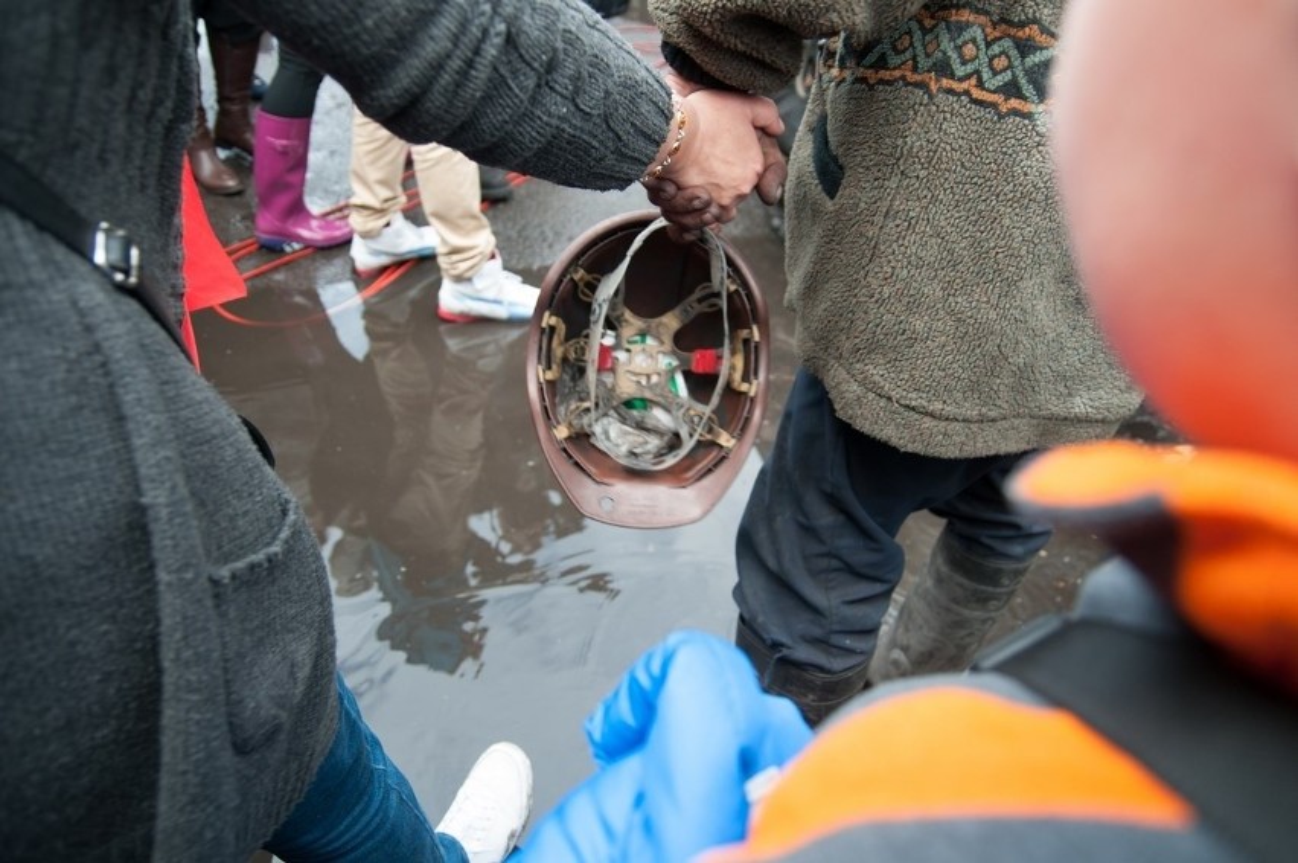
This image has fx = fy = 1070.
To pick up the rubber boot at [946, 612], how wide is it across? Report lengths in metres. Format: JSON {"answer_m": 0.13}
How broad is the white sneaker at [486, 296]? Report lengths in metres. Format: JSON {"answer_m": 0.12}
Tell me: the rubber boot at [946, 612] or the white sneaker at [486, 296], which is nearer the camera? Format: JSON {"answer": "rubber boot"}
Do you know how wide the pink rubber boot at [287, 188] is? Report lengths in metres. Format: JSON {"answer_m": 0.11}
Estimate how far from the lens the pink rubber boot at [287, 188] is. Report lengths in metres. Format: JSON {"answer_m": 2.37}
